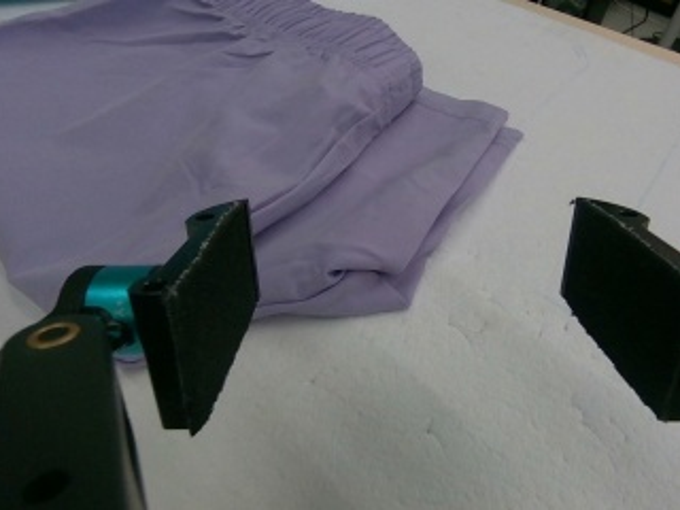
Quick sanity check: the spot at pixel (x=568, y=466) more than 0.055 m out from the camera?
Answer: yes
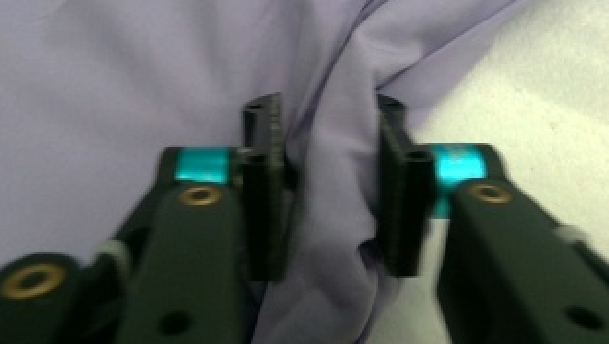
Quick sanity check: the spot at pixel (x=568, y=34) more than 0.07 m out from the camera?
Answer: yes
